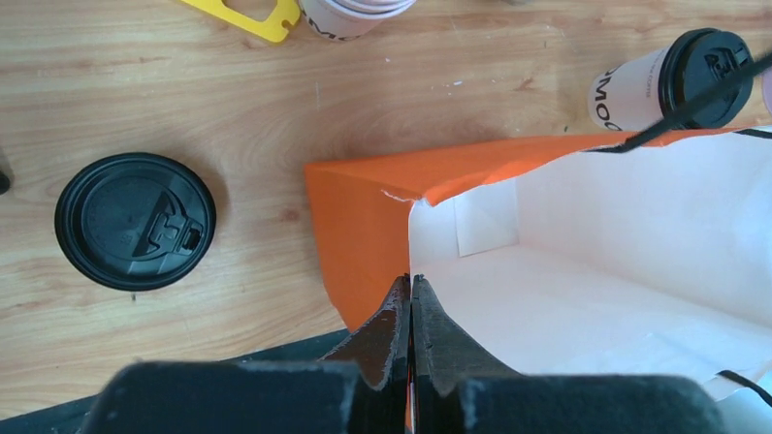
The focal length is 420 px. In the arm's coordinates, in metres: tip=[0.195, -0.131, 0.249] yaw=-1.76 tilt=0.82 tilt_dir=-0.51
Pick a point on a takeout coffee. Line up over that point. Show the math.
Takeout coffee: at (665, 77)
Going straight down, the gripper lands at: (325, 222)
Gap right in the image: about 0.266 m
Gap up in the image: about 0.126 m
Image right, in the arm's axes = (cos(yaw), sin(yaw)) = (cos(-1.76), sin(-1.76)) = (-0.188, -0.982)
Image up, in the arm's axes = (-sin(yaw), cos(yaw)) = (0.982, -0.188)
Move = gap right * image right + gap up * image up = 0.266 * (-0.188, -0.982) + 0.126 * (0.982, -0.188) = (0.074, -0.285) m
New position = tip + move = (0.195, -0.131) + (0.074, -0.285) = (0.269, -0.416) m
Length of the move = sqrt(0.074^2 + (-0.285)^2) = 0.294 m
Lined up before the move (within 0.02 m)? 0.294 >= 0.02, so no
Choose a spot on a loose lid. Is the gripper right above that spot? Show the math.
Loose lid: at (133, 221)
Going straight down, the gripper lands at: (325, 222)
Gap right in the image: about -0.137 m
Gap up in the image: about 0.008 m
Image right, in the arm's axes = (cos(yaw), sin(yaw)) = (cos(-1.76), sin(-1.76)) = (-0.188, -0.982)
Image up, in the arm's axes = (-sin(yaw), cos(yaw)) = (0.982, -0.188)
Move = gap right * image right + gap up * image up = -0.137 * (-0.188, -0.982) + 0.008 * (0.982, -0.188) = (0.034, 0.133) m
New position = tip + move = (0.195, -0.131) + (0.034, 0.133) = (0.229, 0.002) m
Length of the move = sqrt(0.034^2 + 0.133^2) = 0.137 m
Lined up (within 0.02 m)? 0.137 >= 0.02, so no
